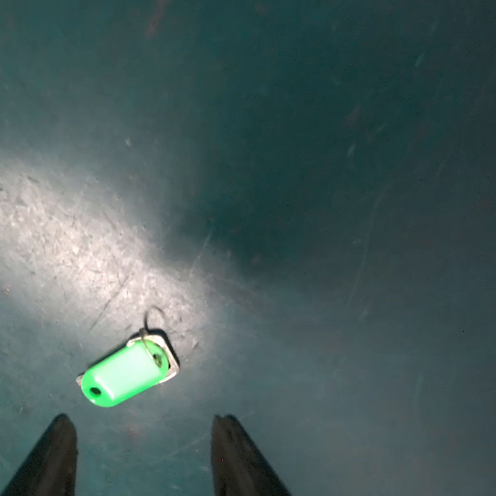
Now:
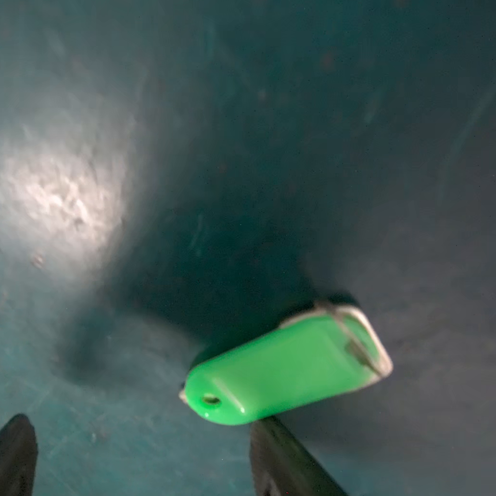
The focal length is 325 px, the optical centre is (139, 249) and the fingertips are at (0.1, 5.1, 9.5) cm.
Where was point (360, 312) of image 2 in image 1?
[162, 338]
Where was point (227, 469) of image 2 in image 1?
[102, 435]
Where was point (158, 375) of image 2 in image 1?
[66, 366]
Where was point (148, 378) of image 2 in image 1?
[59, 369]
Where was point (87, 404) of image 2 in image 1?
[20, 384]
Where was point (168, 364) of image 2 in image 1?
[72, 360]
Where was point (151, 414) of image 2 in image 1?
[59, 394]
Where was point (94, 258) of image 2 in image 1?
[38, 293]
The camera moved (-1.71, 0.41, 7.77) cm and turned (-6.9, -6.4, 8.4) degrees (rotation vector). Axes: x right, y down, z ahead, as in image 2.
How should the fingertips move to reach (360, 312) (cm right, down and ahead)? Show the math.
Match in image 1: (162, 338)
Lens distortion: small
Without the rotation = (162, 338) rotated by (6.9, 6.4, -8.4) degrees = (208, 291)
Shift in x = 208 - 360 = -152 px
Pixels from centre = 208 - 139 = 69 px
Depth = (focal length · move right - pixels from centre · move ahead) / shift = (325 · (-1.71) - 69 · 7.77) / (-152) = (-555.75 - 536.13) / (-152) = -1091.88 / (-152) = 7.2 cm
Right of the camera = (x - centre x) · depth / focal length = (360 - 139) · 7.2 / 325 = 4.9 cm
Down from the camera = (y - centre y) · depth / focal length = (312 - 249) · 7.2 / 325 = 1.4 cm
Offset = (right, down, depth) - fingertips = (4.9, 1.4, 7.2) - (0.1, 5.1, 9.5) = (4.8, -3.7, -2.3) cm
Would the fingertips close on that exact spot? no
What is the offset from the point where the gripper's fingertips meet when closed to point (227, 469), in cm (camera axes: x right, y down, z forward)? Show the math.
Match in image 1: (102, 435)
Lens distortion: small
Without the rotation = (102, 435) rotated by (6.9, 6.4, -8.4) degrees = (163, 387)
Shift in y = 387 - 469 = -82 px
Pixels from centre = 387 - 249 = 138 px
Depth = (focal length · move down - pixels from centre · move ahead) / shift = (325 · 0.41 - 138 · 7.77) / (-82) = (133.25 - 1072.26) / (-82) = -939.01 / (-82) = 11.5 cm
Right of the camera ≈ 3.1 cm
Down from the camera ≈ 7.3 cm
Offset = (right, down, depth) - fingertips = (3.1, 7.3, 11.5) - (0.1, 5.1, 9.5) = (3.0, 2.2, 2.0) cm
Would the fingertips close on that exact spot? no
